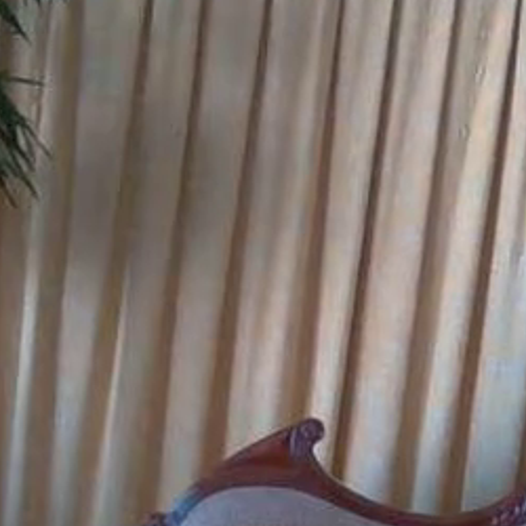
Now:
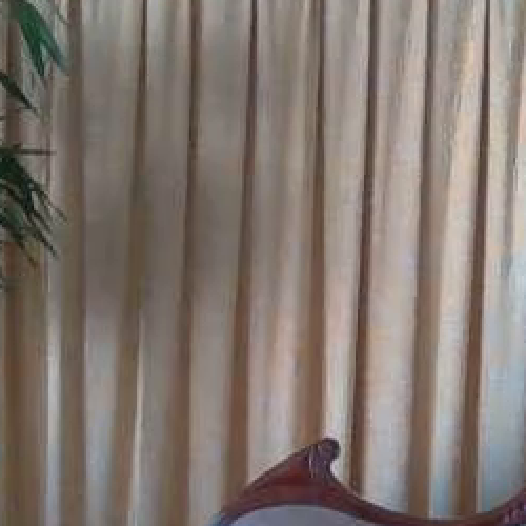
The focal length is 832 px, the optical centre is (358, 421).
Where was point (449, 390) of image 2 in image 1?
[444, 378]
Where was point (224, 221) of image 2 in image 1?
[222, 179]
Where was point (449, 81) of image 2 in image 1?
[474, 50]
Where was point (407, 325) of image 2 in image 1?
[406, 305]
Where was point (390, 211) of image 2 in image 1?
[399, 184]
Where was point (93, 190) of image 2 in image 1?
[86, 132]
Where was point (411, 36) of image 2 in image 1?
out of view
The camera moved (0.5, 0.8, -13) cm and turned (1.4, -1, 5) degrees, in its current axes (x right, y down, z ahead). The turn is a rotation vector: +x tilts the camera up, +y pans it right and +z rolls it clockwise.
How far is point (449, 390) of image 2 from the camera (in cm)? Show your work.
Match in image 1: (444, 378)
Lens distortion: small
Corrected for the turn = (444, 378) rotated by (-1.4, 1, -5) degrees = (455, 390)
Disparity in x = 455 − 449 = 6 px, too small to triangulate
Depth by eye ≈ 253.7 cm
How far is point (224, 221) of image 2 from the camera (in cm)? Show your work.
Match in image 1: (222, 179)
Lens distortion: small
Corrected for the turn = (222, 179) rotated by (-1.4, 1, -5) degrees = (218, 214)
Disparity in y = 214 − 221 = -7 px, too small to triangulate
Depth by eye ≈ 251.0 cm
